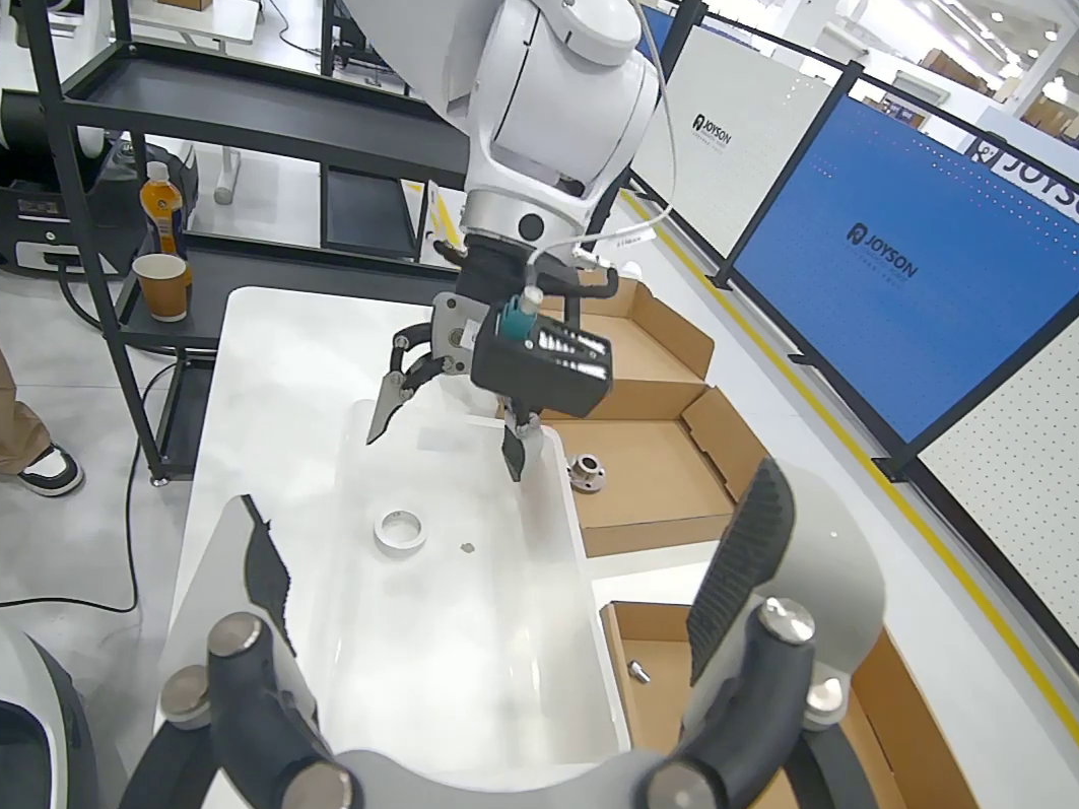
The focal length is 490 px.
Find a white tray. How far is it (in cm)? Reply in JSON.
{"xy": [462, 659], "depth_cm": 39.0}
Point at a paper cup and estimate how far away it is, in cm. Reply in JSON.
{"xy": [159, 272], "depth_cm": 77.7}
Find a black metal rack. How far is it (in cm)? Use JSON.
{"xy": [367, 138], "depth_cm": 70.8}
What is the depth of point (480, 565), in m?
0.449
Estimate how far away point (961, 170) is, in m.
1.622
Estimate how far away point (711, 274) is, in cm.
261.2
